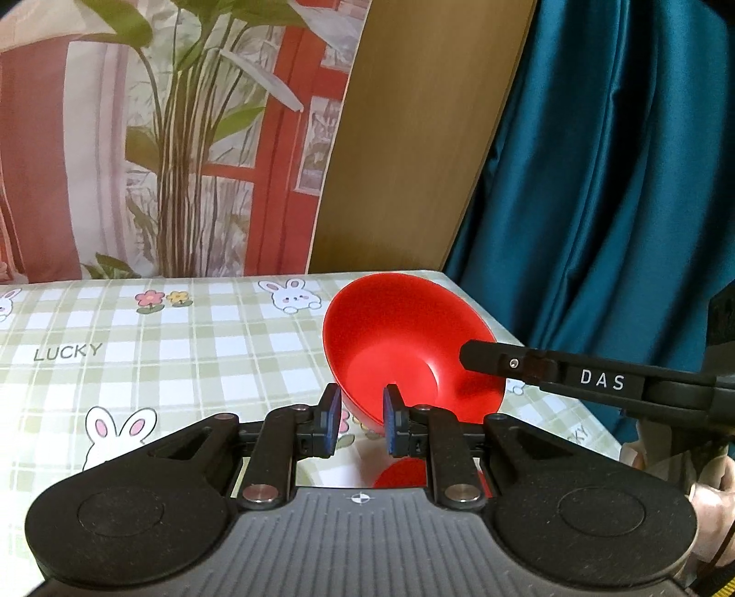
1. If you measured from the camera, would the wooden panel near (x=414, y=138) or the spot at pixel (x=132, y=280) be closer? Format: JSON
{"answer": "spot at pixel (x=132, y=280)"}
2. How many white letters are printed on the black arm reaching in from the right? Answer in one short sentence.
There are three white letters on the black arm.
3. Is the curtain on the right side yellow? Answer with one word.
No
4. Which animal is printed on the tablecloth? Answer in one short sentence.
The tablecloth is printed with white cartoon rabbits.
